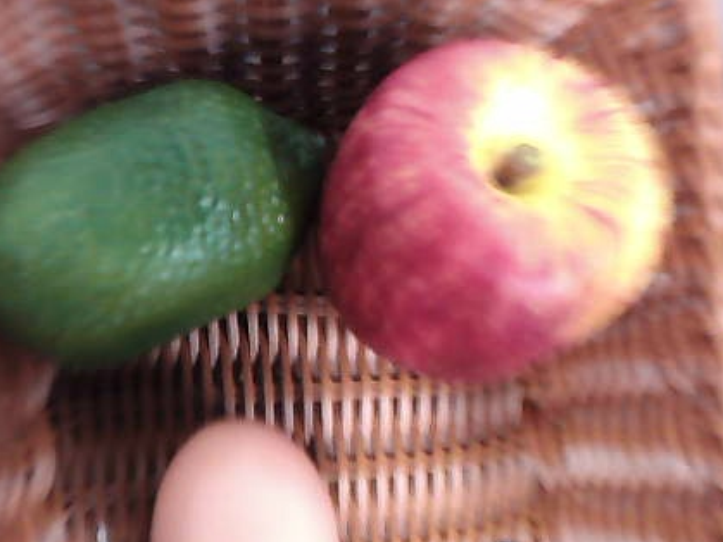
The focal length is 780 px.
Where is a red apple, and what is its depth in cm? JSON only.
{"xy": [494, 214], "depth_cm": 14.4}
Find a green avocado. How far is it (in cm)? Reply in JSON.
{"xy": [138, 223], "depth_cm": 15.3}
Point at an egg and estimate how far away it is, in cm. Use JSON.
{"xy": [245, 537], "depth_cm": 16.8}
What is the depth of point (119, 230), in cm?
15.2
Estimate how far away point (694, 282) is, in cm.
17.4
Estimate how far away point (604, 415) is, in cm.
19.8
